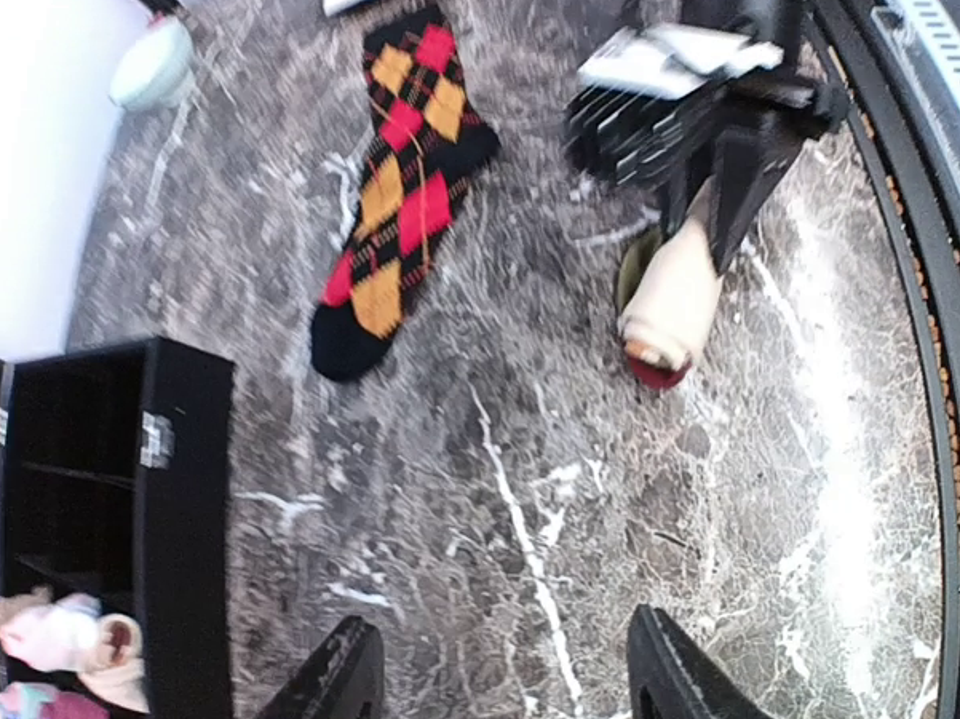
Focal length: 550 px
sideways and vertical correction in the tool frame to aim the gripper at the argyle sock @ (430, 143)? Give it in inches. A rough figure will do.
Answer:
left: 2in, up: 3in
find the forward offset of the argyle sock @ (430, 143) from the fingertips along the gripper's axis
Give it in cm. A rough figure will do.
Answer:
31cm
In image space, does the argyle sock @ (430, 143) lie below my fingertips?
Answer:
no
